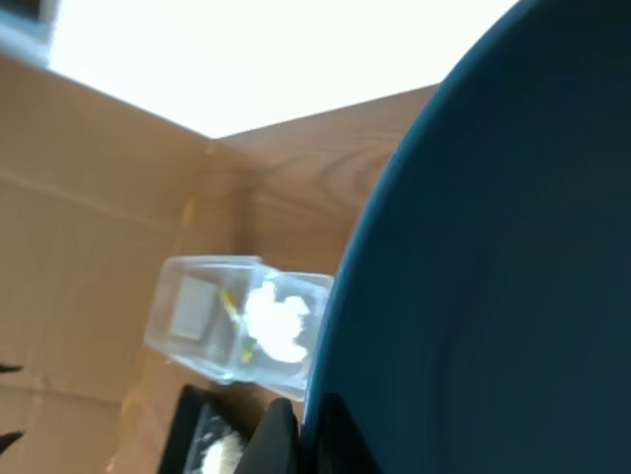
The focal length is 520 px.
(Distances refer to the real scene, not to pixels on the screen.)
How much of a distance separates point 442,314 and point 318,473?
0.203ft

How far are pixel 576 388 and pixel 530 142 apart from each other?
0.066 meters

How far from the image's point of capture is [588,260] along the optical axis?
13.6 cm

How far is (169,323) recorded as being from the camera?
0.757 metres

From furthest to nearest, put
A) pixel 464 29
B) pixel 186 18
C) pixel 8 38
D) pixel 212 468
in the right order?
pixel 8 38 > pixel 212 468 > pixel 186 18 > pixel 464 29

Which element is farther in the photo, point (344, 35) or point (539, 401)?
point (344, 35)

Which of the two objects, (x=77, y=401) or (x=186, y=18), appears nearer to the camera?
(x=186, y=18)

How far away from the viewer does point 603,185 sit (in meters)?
0.135

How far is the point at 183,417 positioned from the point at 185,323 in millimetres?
139

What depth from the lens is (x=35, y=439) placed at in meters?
0.988

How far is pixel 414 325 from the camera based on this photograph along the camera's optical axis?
11.8 centimetres

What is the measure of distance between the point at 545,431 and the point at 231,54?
61.1cm

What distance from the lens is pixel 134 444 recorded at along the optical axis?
975 millimetres

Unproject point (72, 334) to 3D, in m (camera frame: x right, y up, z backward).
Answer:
(-0.488, -0.196, -1.008)

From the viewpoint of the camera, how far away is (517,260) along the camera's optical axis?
130mm

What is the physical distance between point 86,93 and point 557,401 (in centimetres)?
105.0

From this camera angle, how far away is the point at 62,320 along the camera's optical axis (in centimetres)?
99.9

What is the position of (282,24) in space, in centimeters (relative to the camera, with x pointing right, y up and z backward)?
(-3.5, 21.6, -53.0)

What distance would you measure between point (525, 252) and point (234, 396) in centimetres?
63.1

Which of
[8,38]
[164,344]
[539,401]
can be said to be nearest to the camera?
[539,401]

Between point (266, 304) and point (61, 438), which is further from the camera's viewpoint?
point (61, 438)

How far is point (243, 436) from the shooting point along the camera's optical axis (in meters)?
0.631

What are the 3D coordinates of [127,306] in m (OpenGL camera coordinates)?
(-0.391, -0.144, -1.056)
